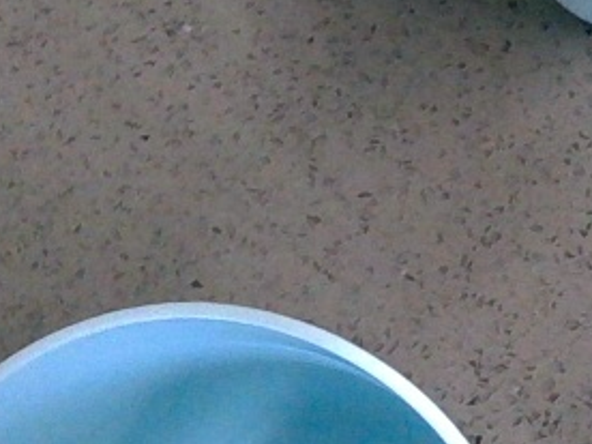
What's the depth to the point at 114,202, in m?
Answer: 0.234 m
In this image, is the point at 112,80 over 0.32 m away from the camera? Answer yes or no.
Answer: no
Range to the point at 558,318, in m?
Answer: 0.192 m
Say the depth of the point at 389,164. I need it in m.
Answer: 0.214 m
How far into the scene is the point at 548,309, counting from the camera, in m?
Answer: 0.193 m
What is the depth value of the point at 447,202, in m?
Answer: 0.207 m
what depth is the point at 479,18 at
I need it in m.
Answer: 0.216 m
